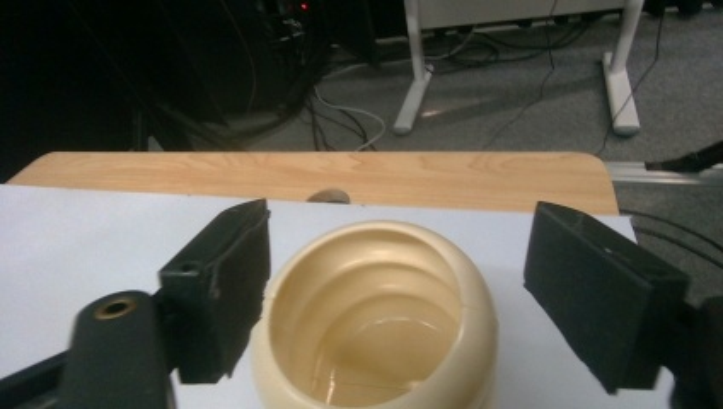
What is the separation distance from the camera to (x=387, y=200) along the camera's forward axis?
1.165 ft

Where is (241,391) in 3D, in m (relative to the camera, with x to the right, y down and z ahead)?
(-0.076, 0.120, 0.236)

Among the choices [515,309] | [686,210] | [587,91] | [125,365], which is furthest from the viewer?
[587,91]

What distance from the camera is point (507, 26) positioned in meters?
1.87

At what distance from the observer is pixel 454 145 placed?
1.34 metres

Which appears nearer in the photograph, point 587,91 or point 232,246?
point 232,246

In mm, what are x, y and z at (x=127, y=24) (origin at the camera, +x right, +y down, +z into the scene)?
(-840, -644, 1321)

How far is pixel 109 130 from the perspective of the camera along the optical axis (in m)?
1.41

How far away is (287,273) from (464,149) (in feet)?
4.05

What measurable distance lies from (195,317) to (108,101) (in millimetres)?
1662

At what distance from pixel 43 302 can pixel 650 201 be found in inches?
51.44

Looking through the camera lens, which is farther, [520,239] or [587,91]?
[587,91]

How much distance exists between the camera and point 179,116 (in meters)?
1.49

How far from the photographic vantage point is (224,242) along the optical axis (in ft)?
0.24

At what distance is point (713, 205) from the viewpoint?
3.208ft

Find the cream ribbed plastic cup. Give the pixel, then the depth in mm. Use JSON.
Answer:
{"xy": [375, 314], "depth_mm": 224}

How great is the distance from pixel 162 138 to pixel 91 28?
443 millimetres

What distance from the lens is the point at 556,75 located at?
148.8 centimetres
